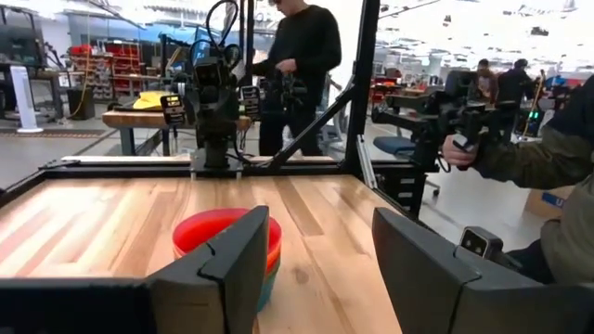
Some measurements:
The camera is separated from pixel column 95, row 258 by 0.393 m.
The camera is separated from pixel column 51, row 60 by 4.117 m.
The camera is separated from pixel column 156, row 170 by 0.713 m.
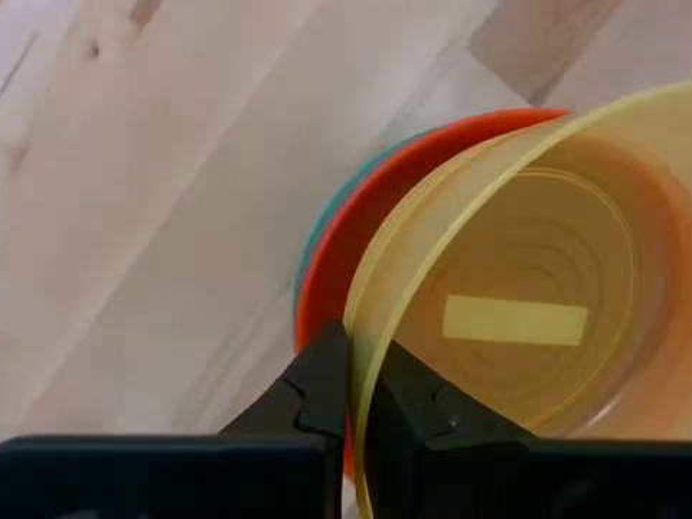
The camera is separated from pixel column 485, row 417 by 0.065 m.
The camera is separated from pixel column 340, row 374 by 0.078 m.
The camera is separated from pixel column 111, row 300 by 0.172 m.
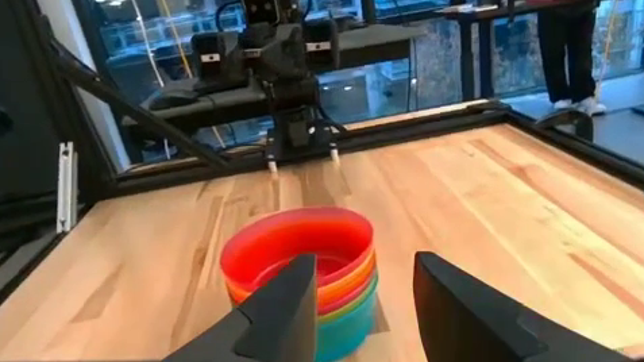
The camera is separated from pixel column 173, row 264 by 0.512 m.
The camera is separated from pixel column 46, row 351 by 0.397 m.
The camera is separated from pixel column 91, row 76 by 0.703 m.
